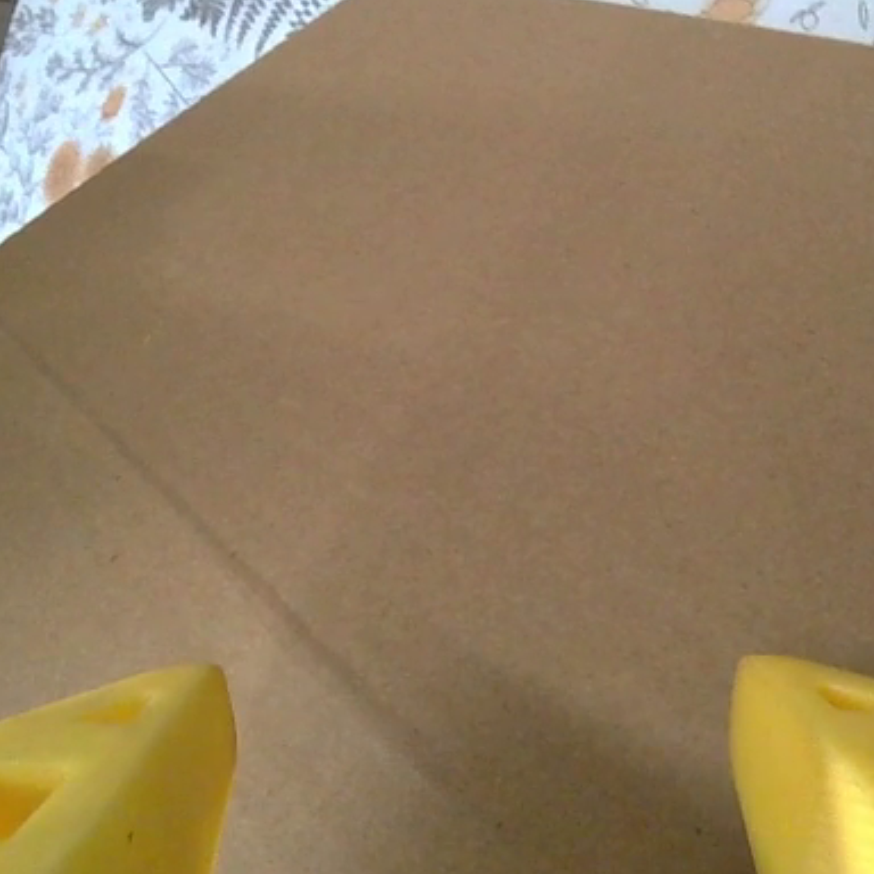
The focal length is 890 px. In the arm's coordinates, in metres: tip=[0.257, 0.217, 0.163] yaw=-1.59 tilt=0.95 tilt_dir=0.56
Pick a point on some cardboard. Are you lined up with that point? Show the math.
Cardboard: pixel (538, 358)
Where the gripper would land if lowered straight down: (597, 691)
Offset right in the picture ≈ -0.019 m
Offset up in the picture ≈ 0.053 m
Picture right, in the arm's axes = (cos(yaw), sin(yaw)) = (cos(-1.59), sin(-1.59)) = (-0.019, -1.000)
Picture up, in the arm's axes = (-sin(yaw), cos(yaw)) = (1.000, -0.019)
Move = offset right × picture right + offset up × picture up = -0.019 × (-0.019, -1.000) + 0.053 × (1.000, -0.019) = (0.053, 0.018) m
Target = tip + move = (0.257, 0.217) + (0.053, 0.018) = (0.310, 0.235) m
Length of the move = √(0.053² + 0.018²) = 0.056 m
Lined up (within 0.02 m)? 0.056 ≥ 0.02, so no
